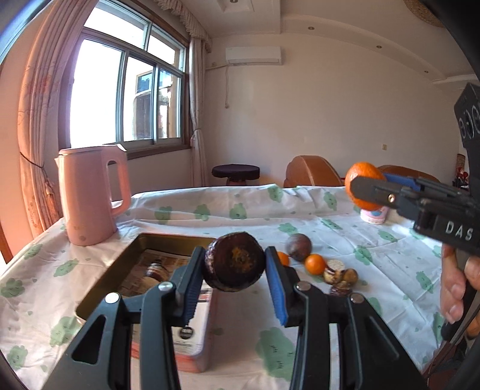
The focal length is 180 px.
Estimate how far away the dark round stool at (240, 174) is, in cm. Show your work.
Actual size: about 55.8 cm
Endpoints: (212, 174), (259, 174)
Apparent size = 259 - 212 = 47 px
Depth = focal length * actual size / apparent size = 180 * 55.8 / 47 = 213.7 cm
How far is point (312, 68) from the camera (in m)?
1.910
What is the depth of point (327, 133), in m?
2.205
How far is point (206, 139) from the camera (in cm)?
255.0
